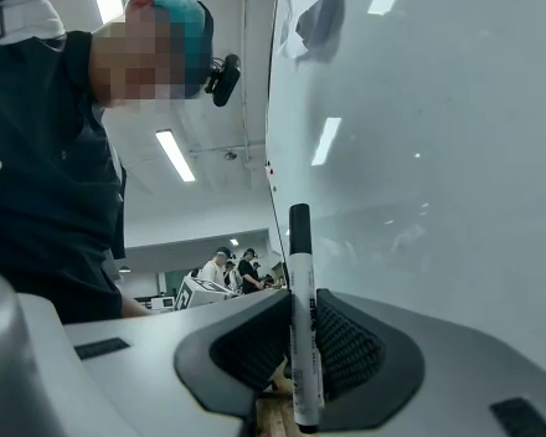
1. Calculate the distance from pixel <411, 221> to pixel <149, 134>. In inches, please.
117.1 in.
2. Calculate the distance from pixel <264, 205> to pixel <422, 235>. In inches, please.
165.4 in.
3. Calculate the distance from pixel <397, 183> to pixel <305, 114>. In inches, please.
8.7 in.
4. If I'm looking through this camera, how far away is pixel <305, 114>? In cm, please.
28.1 cm.
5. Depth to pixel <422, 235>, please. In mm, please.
107 mm.
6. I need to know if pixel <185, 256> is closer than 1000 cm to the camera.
Yes.
